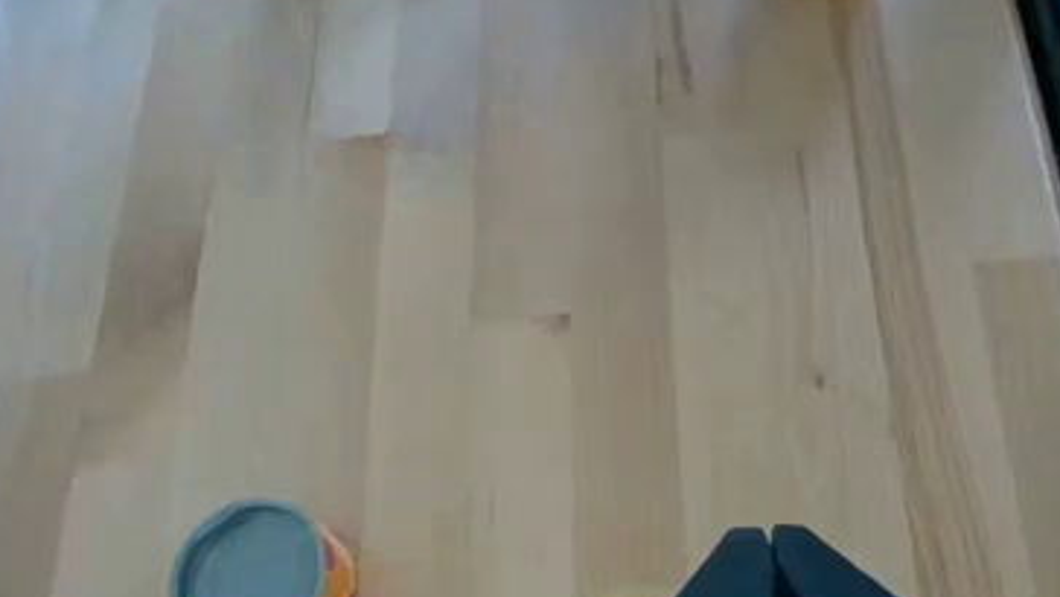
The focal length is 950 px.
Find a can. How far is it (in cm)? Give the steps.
Location: (266, 580)
Edges: (173, 580), (356, 580)
Apparent size = 356 − 173 = 183 px
Real size ≈ 7.1 cm
Depth = focal length × real size ÷ apparent size = 950 × 7.1 ÷ 183 = 36.9 cm
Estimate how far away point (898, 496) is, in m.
0.400
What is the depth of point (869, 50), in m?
0.487
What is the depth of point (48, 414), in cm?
44.6
